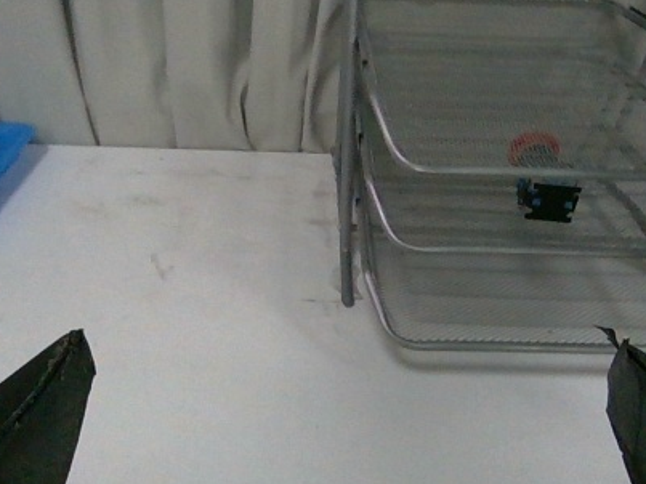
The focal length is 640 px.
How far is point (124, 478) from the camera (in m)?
0.371
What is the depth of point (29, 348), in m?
0.469
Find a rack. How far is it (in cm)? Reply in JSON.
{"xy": [412, 52], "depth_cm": 66.4}
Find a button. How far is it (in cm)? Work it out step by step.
Location: (547, 196)
Edge pixels: (518, 198), (576, 205)
Apparent size = √((576 - 518)² + (205 - 198)²) = 58 px
True size ≈ 4.4 cm
Distance from the camera = focal length · true size / apparent size = 640 · 4.4 / 58 = 48.6 cm
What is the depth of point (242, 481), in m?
0.369
